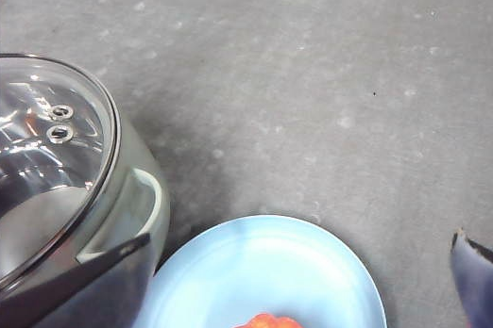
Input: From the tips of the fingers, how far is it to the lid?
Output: 330 mm
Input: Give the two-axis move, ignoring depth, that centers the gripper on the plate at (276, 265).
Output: 24 mm to the left and 151 mm down
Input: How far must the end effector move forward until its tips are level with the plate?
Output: 206 mm
